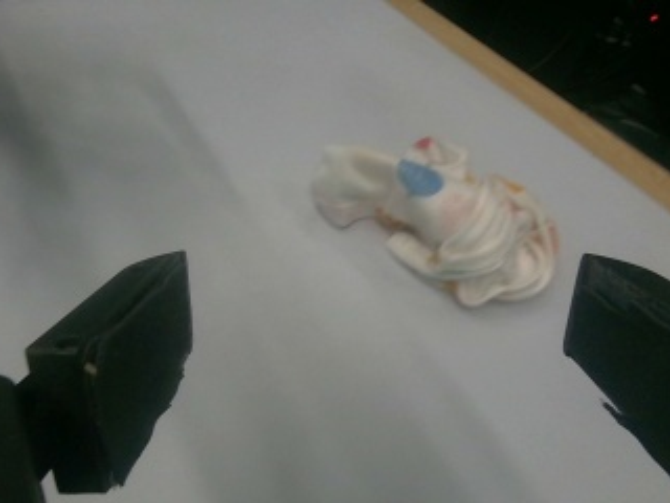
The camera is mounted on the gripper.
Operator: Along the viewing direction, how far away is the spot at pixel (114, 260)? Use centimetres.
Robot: Relative to the camera, the spot at pixel (114, 260) sits at a depth of 26.0 centimeters.
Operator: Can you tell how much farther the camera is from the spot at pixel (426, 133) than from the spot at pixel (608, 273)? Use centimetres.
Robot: The camera's distance to the spot at pixel (426, 133) is greater than its distance to the spot at pixel (608, 273) by 31.3 centimeters.
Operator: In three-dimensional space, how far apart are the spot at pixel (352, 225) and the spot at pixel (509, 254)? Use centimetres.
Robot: As the crow flies, the spot at pixel (352, 225) to the spot at pixel (509, 254) is 10.2 centimeters.
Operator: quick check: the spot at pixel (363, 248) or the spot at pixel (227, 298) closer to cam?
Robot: Between the spot at pixel (363, 248) and the spot at pixel (227, 298), the lens is nearest to the spot at pixel (227, 298).
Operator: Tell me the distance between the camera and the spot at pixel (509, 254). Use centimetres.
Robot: The distance from the camera to the spot at pixel (509, 254) is 27.1 centimeters.
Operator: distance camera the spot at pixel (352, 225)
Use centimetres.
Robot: From the look of it, the spot at pixel (352, 225) is 31.0 centimeters from the camera.
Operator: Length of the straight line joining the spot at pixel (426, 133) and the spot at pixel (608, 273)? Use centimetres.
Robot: The vector from the spot at pixel (426, 133) to the spot at pixel (608, 273) has a length of 33.2 centimeters.
